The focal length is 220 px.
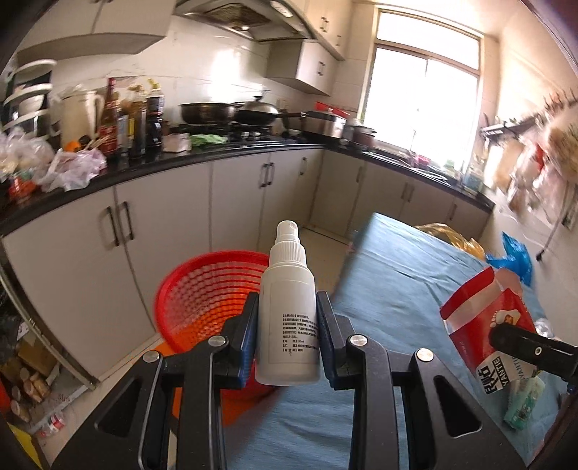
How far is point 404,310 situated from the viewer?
289mm

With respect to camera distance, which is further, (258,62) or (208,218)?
(258,62)

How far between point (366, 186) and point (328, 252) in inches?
23.50

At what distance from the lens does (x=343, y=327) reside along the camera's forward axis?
89 millimetres

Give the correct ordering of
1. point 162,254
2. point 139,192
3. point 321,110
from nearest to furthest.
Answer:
1. point 139,192
2. point 162,254
3. point 321,110

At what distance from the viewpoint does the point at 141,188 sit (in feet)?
1.800

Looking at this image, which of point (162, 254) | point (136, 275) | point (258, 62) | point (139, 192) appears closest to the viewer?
point (139, 192)

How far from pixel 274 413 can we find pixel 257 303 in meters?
0.126

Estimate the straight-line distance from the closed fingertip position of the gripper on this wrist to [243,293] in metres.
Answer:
0.255

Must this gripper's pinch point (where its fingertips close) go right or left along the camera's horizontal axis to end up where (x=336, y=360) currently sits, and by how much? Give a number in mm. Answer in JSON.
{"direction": "right", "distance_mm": 18}

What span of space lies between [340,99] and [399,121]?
63.1cm

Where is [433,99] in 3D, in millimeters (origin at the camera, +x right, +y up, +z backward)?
(1395, 1347, -1471)

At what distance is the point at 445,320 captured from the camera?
0.439 ft

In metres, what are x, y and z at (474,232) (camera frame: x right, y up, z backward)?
(1.419, 0.061, -1.244)

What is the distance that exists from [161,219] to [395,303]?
71.7cm

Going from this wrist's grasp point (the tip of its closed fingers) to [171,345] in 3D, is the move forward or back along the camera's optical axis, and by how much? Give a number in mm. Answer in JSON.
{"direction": "forward", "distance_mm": 51}

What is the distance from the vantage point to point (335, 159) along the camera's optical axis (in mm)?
1650

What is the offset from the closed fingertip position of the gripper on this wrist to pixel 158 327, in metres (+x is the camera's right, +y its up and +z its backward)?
(-0.140, -0.059, -0.065)

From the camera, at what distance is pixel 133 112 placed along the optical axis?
1.575 feet

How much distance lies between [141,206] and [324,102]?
208.3 centimetres

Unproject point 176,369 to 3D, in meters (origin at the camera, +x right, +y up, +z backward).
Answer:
(-0.040, -0.046, -0.063)

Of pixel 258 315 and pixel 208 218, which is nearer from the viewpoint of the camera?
pixel 258 315

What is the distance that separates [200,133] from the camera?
3.065ft

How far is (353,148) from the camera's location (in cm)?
173.0

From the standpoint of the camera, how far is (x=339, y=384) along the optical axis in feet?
0.218

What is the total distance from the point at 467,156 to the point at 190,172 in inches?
86.74
